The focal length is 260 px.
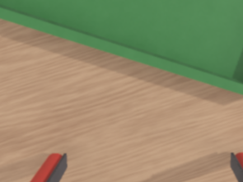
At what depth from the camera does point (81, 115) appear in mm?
164

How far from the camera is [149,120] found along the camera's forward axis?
6.28 inches

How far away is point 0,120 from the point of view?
0.17 meters

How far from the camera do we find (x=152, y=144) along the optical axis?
0.16 meters

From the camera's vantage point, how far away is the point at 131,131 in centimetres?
16.3

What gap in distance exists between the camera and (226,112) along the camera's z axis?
0.15 metres

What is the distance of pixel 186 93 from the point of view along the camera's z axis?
152 mm

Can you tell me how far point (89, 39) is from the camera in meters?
0.14

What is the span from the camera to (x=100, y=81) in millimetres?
156
